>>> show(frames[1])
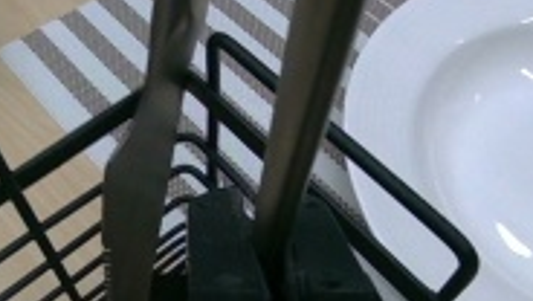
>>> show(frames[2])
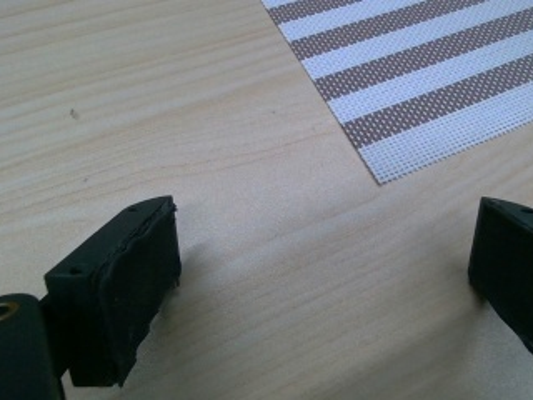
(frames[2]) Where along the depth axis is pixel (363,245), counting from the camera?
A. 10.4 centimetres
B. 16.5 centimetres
A. 10.4 centimetres
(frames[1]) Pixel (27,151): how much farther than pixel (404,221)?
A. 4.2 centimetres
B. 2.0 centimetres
A. 4.2 centimetres
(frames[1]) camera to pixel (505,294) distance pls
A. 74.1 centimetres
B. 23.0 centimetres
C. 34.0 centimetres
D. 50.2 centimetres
B. 23.0 centimetres
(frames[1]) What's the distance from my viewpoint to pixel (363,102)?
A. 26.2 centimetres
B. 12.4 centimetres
A. 26.2 centimetres
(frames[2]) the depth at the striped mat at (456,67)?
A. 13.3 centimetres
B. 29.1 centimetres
A. 13.3 centimetres
